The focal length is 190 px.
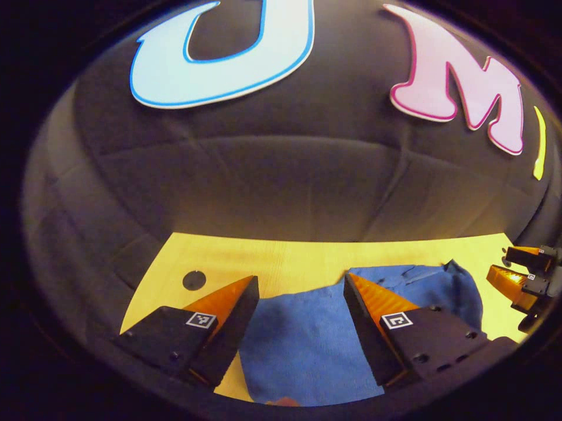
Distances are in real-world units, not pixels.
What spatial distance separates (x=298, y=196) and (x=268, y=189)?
5.0cm

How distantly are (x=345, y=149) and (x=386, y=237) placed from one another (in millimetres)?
266

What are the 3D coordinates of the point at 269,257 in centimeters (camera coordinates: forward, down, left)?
(42.7, 12.5, 2.8)

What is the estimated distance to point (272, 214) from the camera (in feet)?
1.11

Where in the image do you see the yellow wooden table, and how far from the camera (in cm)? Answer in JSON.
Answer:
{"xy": [277, 263], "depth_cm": 41.2}

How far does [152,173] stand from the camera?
273mm

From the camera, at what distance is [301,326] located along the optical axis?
26.6 cm

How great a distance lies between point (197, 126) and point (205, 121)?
0.050ft

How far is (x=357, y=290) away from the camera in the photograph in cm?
11.5

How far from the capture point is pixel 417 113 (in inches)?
6.29

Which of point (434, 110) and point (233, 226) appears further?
point (233, 226)

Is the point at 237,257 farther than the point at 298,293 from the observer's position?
Yes

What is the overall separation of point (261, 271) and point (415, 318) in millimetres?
371

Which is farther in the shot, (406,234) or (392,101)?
(406,234)

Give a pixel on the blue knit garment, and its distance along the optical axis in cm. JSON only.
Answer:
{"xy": [301, 345], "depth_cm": 23.3}

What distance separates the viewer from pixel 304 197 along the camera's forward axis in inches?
11.81

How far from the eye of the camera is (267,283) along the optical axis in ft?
1.22

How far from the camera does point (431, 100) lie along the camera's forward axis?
138 millimetres

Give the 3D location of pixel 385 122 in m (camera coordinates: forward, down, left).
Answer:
(0.184, -0.129, -0.127)
